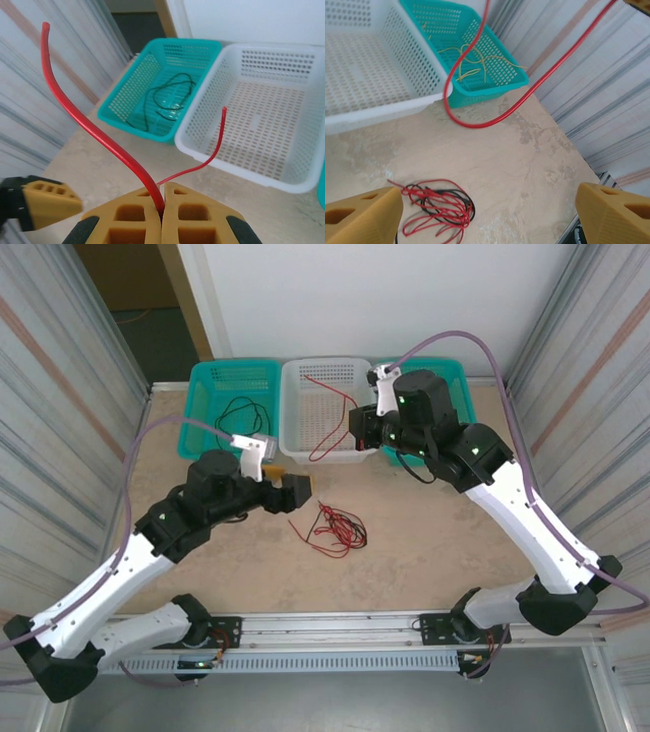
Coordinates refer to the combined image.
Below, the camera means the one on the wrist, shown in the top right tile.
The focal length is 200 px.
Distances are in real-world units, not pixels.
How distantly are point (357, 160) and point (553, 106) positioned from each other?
678mm

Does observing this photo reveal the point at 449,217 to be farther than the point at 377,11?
No

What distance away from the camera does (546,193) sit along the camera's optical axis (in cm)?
51.5

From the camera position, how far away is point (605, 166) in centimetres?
70.2

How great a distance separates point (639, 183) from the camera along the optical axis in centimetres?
64.1

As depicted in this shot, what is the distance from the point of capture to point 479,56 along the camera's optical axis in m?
0.672

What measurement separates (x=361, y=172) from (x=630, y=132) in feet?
2.420

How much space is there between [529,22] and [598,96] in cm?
38.5

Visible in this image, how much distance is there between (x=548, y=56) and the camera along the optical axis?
75.6 centimetres

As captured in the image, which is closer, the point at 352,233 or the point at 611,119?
the point at 352,233

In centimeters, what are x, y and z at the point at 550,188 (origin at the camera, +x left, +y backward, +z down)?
(-17.6, -53.1, 18.2)

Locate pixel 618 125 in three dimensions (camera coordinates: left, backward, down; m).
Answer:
(-0.437, -0.645, 0.017)

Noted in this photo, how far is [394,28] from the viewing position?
0.489 meters

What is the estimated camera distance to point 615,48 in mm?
603

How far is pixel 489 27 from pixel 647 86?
0.652m

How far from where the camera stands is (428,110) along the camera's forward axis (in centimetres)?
47.9

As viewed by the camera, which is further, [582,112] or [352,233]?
[582,112]
